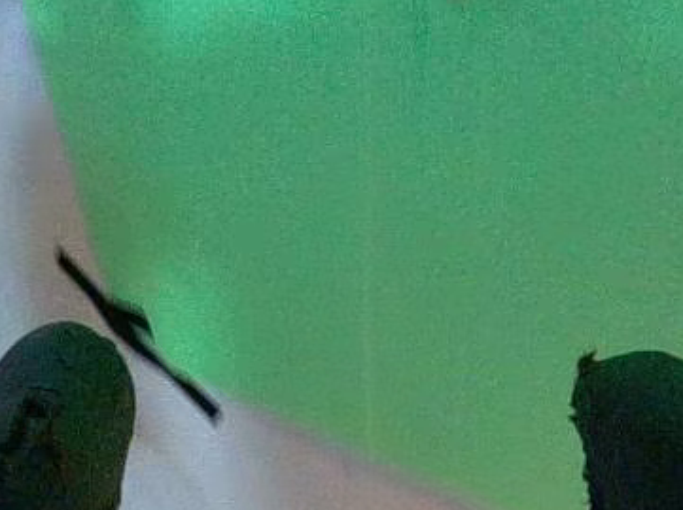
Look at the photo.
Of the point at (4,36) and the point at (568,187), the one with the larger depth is the point at (4,36).
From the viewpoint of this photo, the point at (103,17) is twelve inches away.
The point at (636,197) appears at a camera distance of nine inches.
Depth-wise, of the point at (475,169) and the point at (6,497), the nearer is the point at (6,497).
